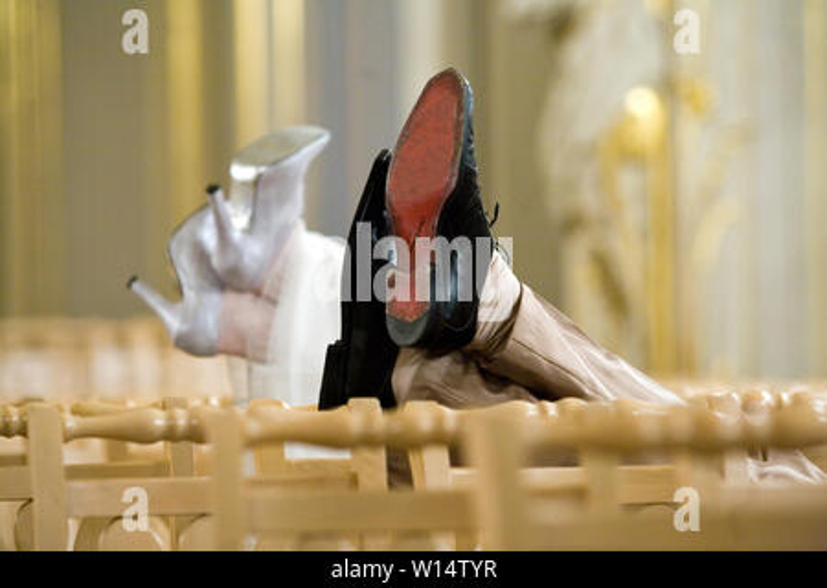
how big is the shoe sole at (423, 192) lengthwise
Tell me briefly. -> Around 0.28 meters, longest side.
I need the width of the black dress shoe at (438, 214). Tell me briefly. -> Somewhere near 0.10 meters.
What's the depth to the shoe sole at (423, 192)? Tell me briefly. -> The camera is 2.22 meters from the shoe sole at (423, 192).
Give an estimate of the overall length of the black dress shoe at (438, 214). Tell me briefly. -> Roughly 0.28 meters.
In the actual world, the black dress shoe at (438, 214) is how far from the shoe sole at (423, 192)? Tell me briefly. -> Estimated: 0.04 meters.
